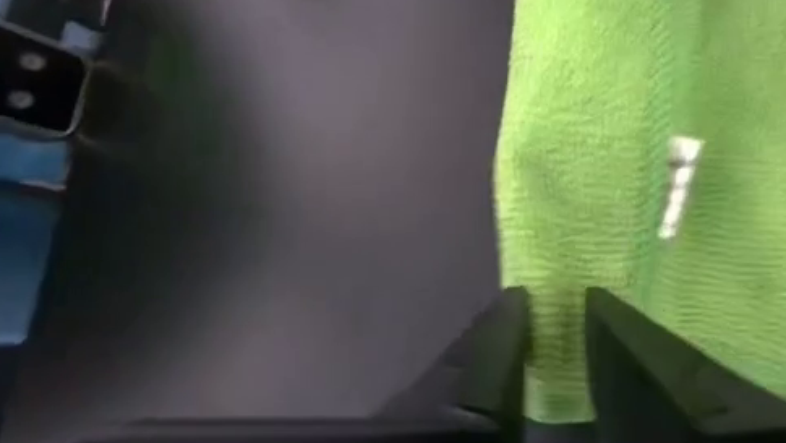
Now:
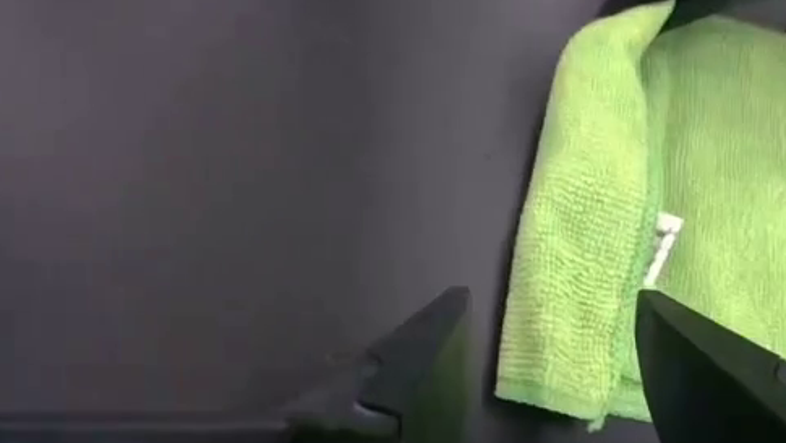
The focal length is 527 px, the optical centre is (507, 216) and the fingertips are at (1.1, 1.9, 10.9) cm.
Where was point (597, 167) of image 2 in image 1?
[577, 97]
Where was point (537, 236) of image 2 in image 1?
[510, 205]
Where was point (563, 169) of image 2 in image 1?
[534, 113]
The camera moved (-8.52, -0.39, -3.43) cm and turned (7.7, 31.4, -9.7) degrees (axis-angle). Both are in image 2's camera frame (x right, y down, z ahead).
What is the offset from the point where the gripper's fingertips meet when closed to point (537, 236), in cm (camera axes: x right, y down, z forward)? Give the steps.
In image 1: (510, 205)
Lens distortion: small
With the camera's turn undone = (510, 205) rotated by (-7.7, -31.4, 9.7) degrees = (185, 255)
Shift in x = 185 - 537 = -352 px
Pixels from centre = 185 - 507 = -322 px
Depth = (focal length × move right - pixels from centre × move ahead) / shift = (527 × (-8.52) - (-322) × (-3.43)) / (-352) = (-4490.04 - 1104.46) / (-352) = -5594.5 / (-352) = 15.9 cm
Right of the camera = (x - centre x) × depth / focal length = (537 - 507) × 15.9 / 527 = 0.9 cm
Down from the camera = (y - centre y) × depth / focal length = (236 - 216) × 15.9 / 527 = 0.6 cm
From the fingertips = (right, down, depth) - fingertips = (0.9, 0.6, 15.9) - (1.1, 1.9, 10.9) = (-0.2, -1.3, 5.0) cm
Is that point where the fingertips would close? no
